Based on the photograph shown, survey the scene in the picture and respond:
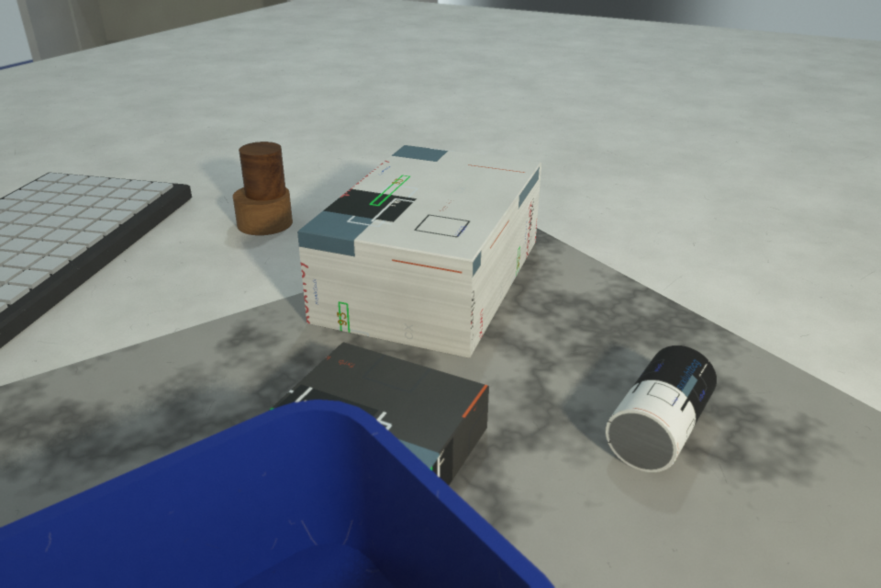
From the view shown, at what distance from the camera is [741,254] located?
0.520 m

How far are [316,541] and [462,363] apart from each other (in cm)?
14.2

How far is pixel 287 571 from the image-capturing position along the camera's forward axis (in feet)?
0.921

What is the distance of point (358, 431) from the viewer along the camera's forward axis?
254 mm

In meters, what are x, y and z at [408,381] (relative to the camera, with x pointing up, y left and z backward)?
(-0.041, 0.015, -0.344)

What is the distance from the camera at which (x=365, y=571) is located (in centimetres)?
28.0

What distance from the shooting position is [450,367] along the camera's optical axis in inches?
15.77

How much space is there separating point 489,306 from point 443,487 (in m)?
0.212

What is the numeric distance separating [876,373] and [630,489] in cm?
17.8

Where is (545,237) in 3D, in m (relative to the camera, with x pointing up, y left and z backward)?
(0.042, -0.078, -0.541)

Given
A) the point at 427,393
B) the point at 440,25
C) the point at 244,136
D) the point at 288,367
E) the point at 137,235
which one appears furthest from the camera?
the point at 440,25

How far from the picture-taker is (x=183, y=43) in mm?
1124

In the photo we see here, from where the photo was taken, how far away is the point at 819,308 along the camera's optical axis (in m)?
0.458

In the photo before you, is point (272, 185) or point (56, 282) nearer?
point (56, 282)

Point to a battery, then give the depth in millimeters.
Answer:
(662, 409), 320 millimeters

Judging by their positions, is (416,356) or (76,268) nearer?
(416,356)

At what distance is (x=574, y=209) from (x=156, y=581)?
431 mm

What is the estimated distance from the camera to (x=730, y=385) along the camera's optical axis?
0.388 metres
